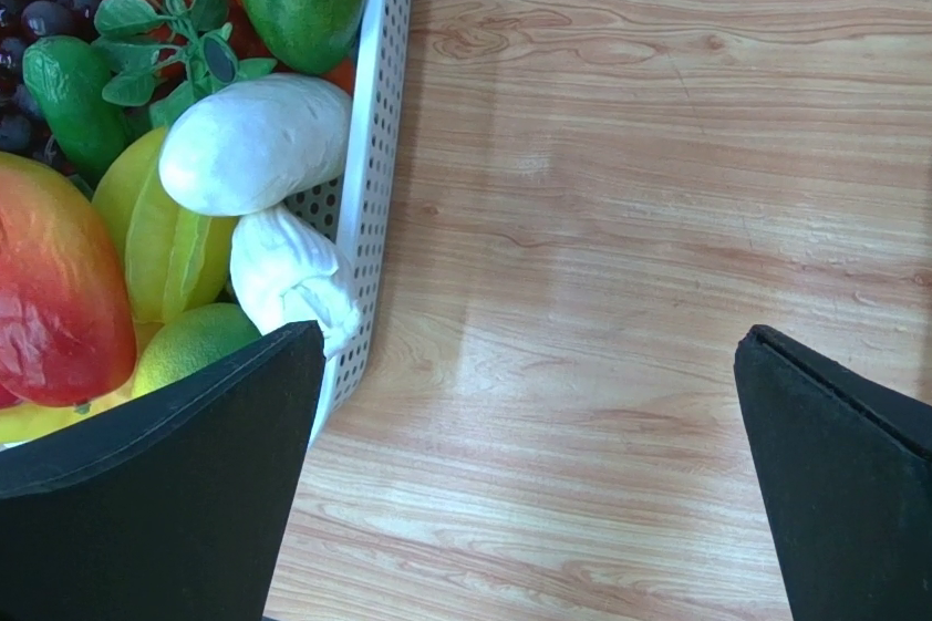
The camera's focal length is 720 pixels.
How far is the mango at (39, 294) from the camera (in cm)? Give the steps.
Actual size ≈ 10.6 cm
Edges: (13, 155), (61, 406)
Size in pixels = sqrt((61 - 13)^2 + (406 - 155)^2) = 256 px
Distance from the camera = focal length * actual size / size in pixels = 720 * 10.6 / 256 = 29.8 cm
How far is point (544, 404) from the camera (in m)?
0.396
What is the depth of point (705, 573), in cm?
37.0
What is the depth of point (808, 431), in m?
0.110
